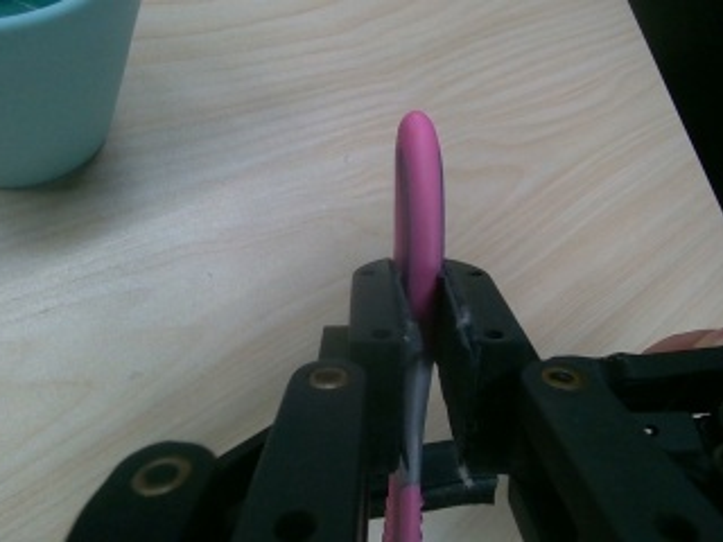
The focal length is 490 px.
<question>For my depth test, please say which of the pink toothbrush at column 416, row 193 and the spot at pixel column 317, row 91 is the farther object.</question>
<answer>spot at pixel column 317, row 91</answer>
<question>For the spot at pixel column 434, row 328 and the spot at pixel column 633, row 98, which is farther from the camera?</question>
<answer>spot at pixel column 633, row 98</answer>
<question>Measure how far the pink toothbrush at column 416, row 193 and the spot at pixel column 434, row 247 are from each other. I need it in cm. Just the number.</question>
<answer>1.1</answer>
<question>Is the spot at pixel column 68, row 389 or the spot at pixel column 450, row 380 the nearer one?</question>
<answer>spot at pixel column 450, row 380</answer>
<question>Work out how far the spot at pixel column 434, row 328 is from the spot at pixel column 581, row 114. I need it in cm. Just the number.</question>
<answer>28.0</answer>
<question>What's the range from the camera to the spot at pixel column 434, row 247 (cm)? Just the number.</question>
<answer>9.8</answer>
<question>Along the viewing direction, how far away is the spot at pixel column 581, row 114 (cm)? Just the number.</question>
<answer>31.9</answer>
